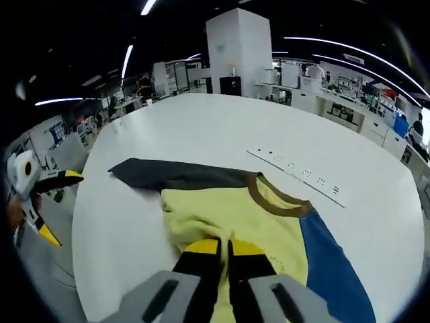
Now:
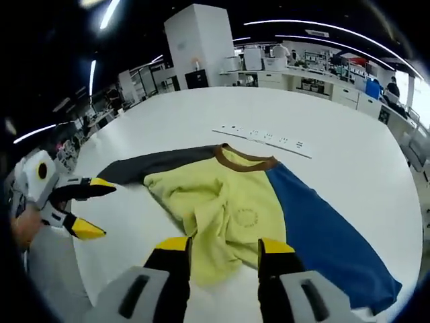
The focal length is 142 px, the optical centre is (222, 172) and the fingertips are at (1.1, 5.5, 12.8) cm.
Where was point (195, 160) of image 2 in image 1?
[225, 185]
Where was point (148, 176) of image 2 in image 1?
[167, 190]
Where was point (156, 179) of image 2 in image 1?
[175, 197]
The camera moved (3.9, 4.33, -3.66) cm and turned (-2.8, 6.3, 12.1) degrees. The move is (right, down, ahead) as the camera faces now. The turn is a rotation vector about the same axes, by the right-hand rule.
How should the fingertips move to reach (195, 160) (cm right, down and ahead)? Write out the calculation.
Match in image 1: (225, 185)
Lens distortion: small
Corrected for the turn = (225, 185) rotated by (2.8, -6.3, -12.1) degrees = (211, 179)
Shift in y = 179 - 160 = 19 px
Pixels from centre = 179 - 172 = 7 px
Depth = (focal length · move down - pixels from centre · move ahead) / shift = (142 · 4.33 - 7 · (-3.66)) / 19 = (614.86 - (-25.62)) / 19 = 640.48 / 19 = 33.7 cm
Right of the camera ≈ -6.4 cm
Down from the camera ≈ -3.0 cm
Offset = (right, down, depth) - fingertips = (-6.4, -3.0, 33.7) - (1.1, 5.5, 12.8) = (-7.5, -8.5, 20.9) cm
Is that point where the fingertips would close? no
